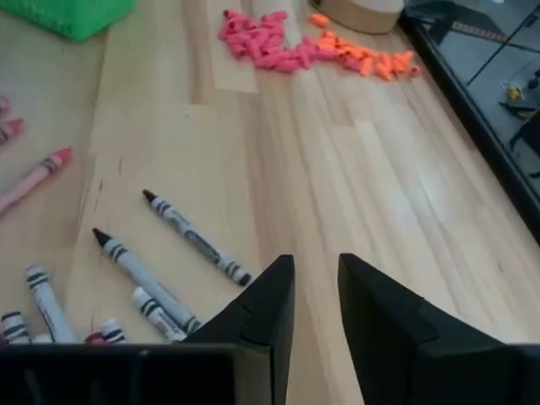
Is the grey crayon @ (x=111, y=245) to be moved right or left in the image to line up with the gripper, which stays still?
Right

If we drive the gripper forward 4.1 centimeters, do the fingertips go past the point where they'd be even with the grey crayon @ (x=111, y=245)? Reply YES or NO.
NO

